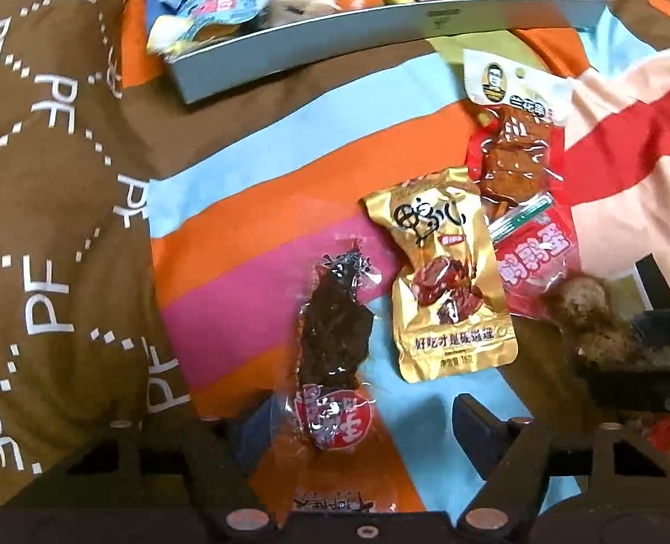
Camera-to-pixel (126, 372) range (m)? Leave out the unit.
0.149
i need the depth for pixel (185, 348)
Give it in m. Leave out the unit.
0.171
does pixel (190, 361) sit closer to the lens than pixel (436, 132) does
yes
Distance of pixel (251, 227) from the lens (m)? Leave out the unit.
0.191
